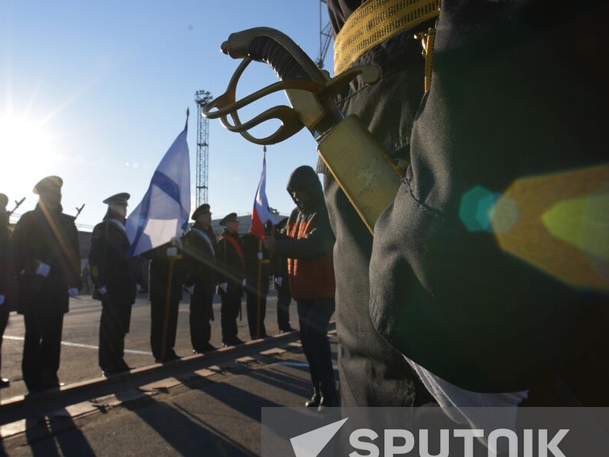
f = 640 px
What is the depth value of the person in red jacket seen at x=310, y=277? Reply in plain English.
It's about 453 cm away.
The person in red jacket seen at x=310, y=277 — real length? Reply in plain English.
167 cm.
